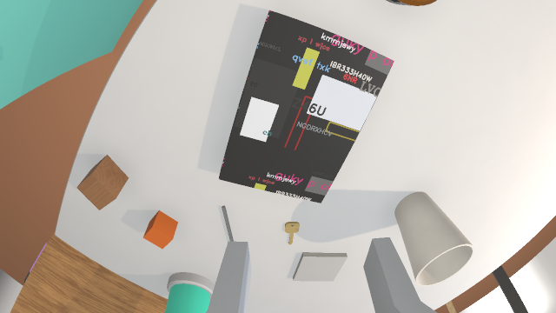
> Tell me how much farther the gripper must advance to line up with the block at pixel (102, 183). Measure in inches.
5.6 inches from the fingertips.
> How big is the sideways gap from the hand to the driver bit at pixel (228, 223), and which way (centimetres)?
Something like 8.1 centimetres left.
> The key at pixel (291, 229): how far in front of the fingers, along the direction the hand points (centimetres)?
19.9 centimetres in the pointing direction.
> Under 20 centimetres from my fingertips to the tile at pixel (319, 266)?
nope
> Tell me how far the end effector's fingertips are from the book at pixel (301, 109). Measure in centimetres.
About 17.0 centimetres.
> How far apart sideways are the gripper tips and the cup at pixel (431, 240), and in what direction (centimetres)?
16.4 centimetres right, roughly.
